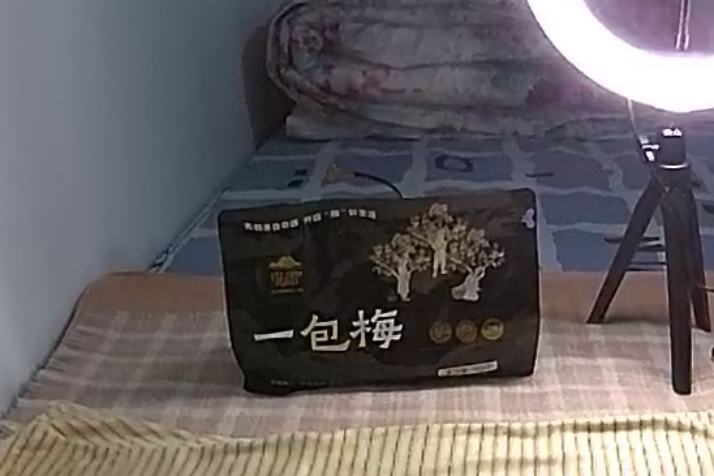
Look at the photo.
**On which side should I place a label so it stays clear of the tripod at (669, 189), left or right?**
left

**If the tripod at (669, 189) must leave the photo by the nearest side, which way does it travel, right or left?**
right

